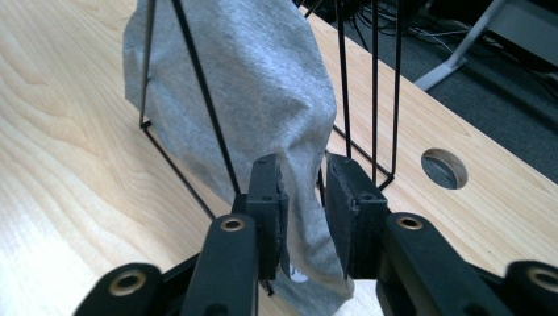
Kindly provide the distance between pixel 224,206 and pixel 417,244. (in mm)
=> approximately 197 millimeters
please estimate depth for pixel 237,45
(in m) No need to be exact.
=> approximately 0.14 meters
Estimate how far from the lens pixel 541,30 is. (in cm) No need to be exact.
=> approximately 114 centimeters
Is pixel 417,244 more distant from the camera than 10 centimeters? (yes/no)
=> no
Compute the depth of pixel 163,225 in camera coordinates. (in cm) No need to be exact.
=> approximately 23 centimeters
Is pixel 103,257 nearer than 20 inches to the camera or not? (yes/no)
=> yes
